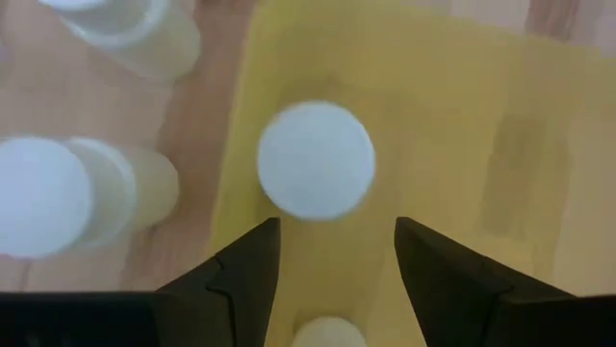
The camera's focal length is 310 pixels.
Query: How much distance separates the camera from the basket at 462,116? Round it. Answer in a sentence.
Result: The distance between the lens and the basket at 462,116 is 0.17 meters.
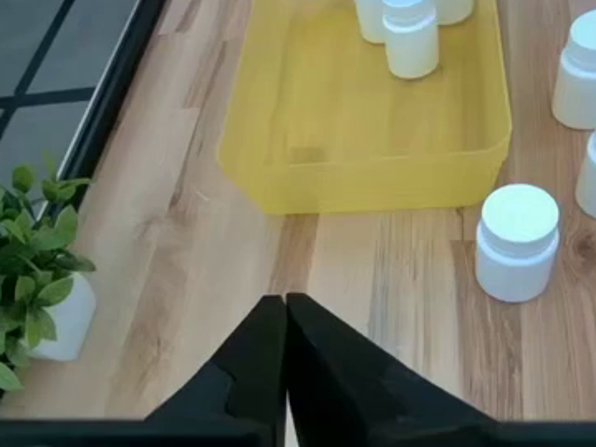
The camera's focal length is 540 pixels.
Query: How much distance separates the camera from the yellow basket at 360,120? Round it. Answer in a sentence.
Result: The distance between the lens and the yellow basket at 360,120 is 0.44 meters.
